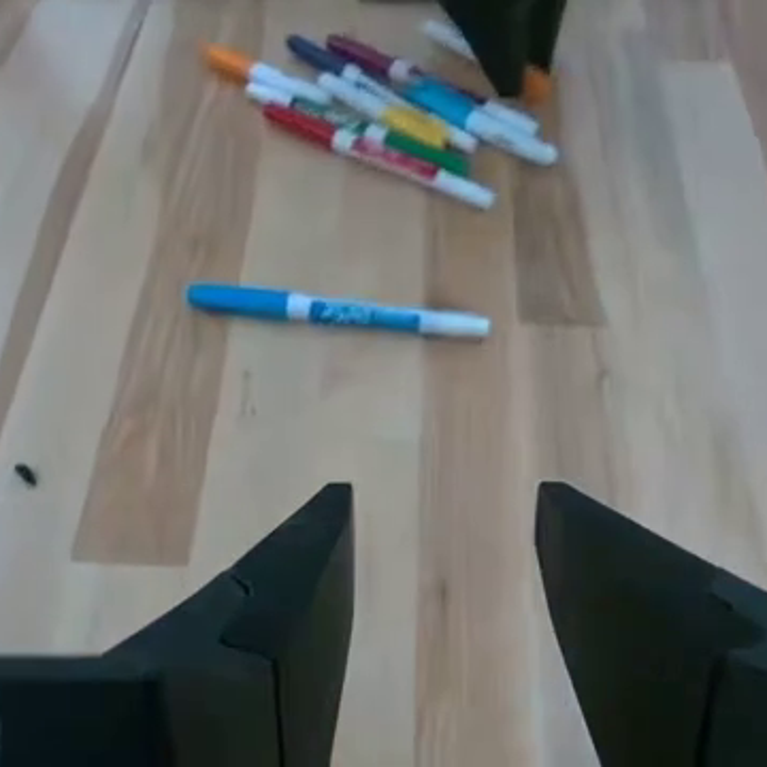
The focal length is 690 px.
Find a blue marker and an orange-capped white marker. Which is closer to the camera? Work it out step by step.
Blue marker: pixel (256, 301), depth ≈ 30.9 cm
Orange-capped white marker: pixel (233, 64), depth ≈ 39.1 cm
Depths: 30.9 < 39.1
Closer: blue marker
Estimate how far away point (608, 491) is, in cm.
27.2
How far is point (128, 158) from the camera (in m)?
0.368
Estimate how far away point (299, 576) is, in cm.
7.3
